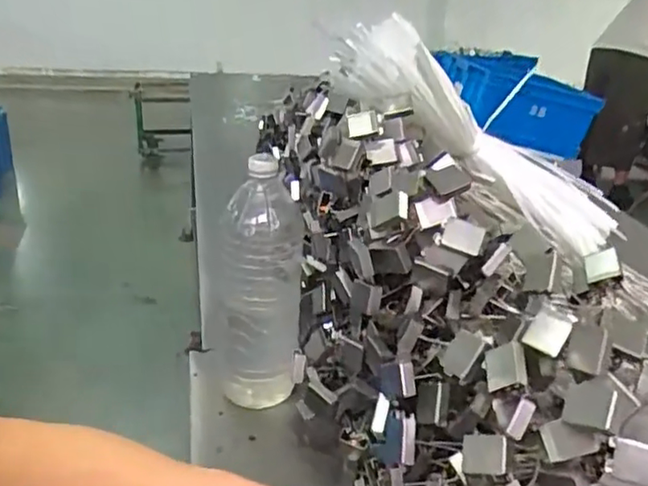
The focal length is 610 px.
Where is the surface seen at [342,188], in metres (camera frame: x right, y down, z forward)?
(0.020, -0.058, 0.661)

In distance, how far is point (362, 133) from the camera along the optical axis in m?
0.64

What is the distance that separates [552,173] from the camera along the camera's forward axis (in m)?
0.78

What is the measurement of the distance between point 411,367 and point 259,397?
0.33m

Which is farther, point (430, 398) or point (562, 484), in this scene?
point (430, 398)

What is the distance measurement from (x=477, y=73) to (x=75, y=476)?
2.14 m

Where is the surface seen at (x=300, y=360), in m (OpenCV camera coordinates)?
(-0.023, 0.113, 0.590)

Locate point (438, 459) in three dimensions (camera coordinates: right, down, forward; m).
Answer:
(0.087, 0.166, 0.477)

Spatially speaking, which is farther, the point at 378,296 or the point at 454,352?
the point at 378,296

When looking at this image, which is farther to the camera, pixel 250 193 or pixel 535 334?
pixel 250 193

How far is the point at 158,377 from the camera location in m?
1.99

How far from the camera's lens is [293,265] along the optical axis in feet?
2.42

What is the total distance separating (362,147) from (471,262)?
0.567 feet

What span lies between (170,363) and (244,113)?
872mm

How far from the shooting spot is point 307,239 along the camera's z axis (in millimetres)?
748

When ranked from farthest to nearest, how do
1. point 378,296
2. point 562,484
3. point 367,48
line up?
1. point 367,48
2. point 378,296
3. point 562,484

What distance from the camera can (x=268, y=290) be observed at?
68.6 cm

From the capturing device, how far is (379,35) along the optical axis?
712 millimetres

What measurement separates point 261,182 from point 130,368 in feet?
5.03

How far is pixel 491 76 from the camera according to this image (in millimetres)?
2216

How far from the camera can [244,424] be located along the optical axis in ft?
2.54

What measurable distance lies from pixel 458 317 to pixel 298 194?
15.00 inches

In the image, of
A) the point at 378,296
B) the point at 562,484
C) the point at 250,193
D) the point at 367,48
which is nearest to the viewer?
the point at 562,484
